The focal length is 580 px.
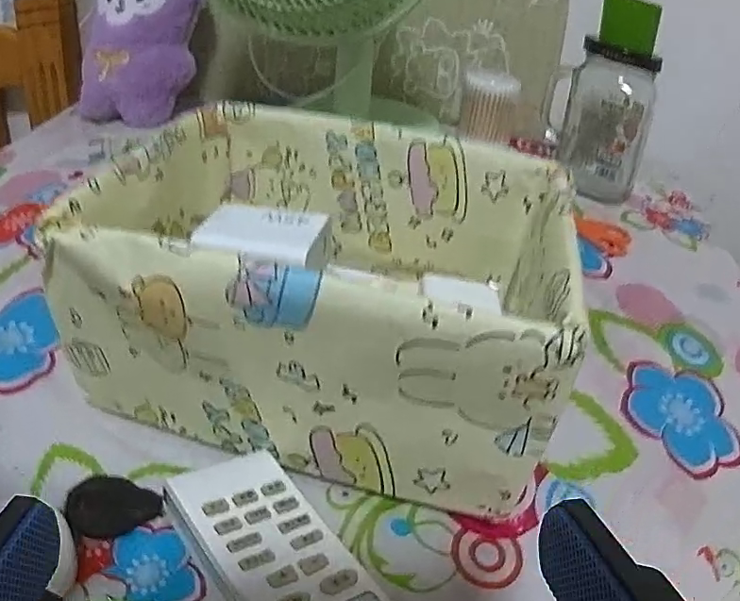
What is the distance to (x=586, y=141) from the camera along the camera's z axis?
0.478 m

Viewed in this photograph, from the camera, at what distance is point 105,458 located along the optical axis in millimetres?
226

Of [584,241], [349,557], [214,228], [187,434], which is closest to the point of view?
[349,557]

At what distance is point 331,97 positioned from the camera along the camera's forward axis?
52.2cm

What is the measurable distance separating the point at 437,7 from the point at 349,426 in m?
0.516

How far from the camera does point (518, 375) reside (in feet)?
0.569

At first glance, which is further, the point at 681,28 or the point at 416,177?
the point at 681,28

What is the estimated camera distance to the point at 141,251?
18.1cm

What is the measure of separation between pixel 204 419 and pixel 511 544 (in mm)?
135

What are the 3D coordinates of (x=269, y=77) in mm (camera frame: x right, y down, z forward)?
(-109, -255, 622)

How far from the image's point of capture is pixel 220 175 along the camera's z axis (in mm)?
319

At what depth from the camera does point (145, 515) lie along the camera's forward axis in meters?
0.203

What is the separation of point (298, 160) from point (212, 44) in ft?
1.290

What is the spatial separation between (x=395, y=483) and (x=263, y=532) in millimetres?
55

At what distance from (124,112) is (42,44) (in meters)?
0.181

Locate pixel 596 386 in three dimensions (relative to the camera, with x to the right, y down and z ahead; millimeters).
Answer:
(124, 45, 298)

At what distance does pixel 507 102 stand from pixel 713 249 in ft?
0.778

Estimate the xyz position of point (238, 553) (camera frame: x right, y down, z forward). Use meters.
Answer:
(-0.042, 0.083, 0.174)

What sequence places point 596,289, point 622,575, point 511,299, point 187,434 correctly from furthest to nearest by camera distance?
point 596,289 → point 511,299 → point 187,434 → point 622,575

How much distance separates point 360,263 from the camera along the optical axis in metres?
0.333

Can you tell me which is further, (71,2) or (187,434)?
(71,2)

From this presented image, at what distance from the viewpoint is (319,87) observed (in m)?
0.625

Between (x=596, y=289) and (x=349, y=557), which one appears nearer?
(x=349, y=557)
